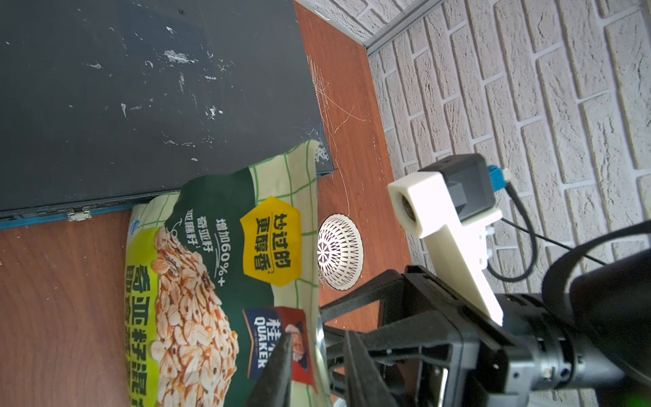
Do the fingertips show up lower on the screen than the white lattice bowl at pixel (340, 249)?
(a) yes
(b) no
(a)

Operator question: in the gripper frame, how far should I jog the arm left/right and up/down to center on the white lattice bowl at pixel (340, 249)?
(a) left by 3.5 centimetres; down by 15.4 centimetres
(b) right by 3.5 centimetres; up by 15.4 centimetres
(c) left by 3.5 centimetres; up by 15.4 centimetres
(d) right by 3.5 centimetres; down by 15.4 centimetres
(d)

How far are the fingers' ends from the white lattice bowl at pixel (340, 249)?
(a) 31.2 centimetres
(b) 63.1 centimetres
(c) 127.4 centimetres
(a)

